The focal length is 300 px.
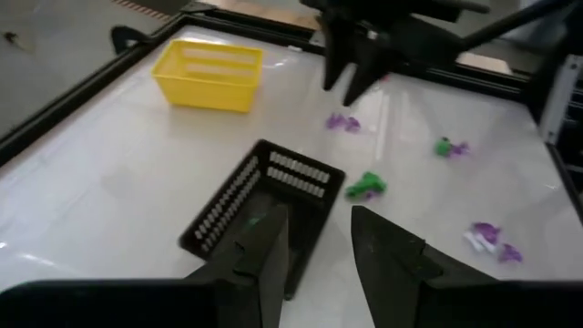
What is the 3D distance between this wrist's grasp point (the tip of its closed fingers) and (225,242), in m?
0.23

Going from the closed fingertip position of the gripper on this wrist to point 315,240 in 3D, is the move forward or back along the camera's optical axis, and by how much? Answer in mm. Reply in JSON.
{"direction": "forward", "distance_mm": 172}

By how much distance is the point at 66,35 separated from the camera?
2088mm

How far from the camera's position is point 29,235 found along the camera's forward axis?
0.988 ft

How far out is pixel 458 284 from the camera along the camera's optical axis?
0.178 feet

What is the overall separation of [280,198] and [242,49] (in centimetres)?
27.2

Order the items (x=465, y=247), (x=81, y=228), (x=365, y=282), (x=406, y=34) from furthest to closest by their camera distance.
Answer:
(x=465, y=247), (x=81, y=228), (x=406, y=34), (x=365, y=282)

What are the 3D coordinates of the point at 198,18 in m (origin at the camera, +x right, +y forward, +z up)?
(-0.206, 0.628, 0.317)

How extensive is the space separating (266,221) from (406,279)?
4.1 centimetres

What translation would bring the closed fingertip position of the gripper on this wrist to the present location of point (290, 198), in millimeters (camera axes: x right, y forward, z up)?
(-15, 252, -19)

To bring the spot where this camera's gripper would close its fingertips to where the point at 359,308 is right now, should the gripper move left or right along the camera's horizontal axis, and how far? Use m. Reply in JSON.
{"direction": "right", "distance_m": 0.054}

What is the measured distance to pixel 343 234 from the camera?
339mm

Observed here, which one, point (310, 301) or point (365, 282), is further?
point (310, 301)

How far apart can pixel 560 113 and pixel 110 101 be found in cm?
73.8

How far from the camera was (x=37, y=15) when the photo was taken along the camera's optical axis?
222.2cm

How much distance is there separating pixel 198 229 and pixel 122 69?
374 millimetres

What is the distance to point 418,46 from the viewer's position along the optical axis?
22.9 centimetres

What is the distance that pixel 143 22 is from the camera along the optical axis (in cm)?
231.3

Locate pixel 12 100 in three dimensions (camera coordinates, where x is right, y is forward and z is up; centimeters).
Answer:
(-154.8, 160.5, 36.2)

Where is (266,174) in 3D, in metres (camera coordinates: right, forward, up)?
(-0.035, 0.372, -0.010)

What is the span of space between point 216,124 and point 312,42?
29.6 cm

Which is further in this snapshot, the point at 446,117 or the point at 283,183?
the point at 446,117

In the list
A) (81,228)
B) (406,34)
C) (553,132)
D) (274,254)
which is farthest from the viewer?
(553,132)

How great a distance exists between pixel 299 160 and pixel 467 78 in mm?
444

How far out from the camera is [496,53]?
2.52 metres

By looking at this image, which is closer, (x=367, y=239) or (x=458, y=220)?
(x=367, y=239)

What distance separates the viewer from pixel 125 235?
12.28 inches
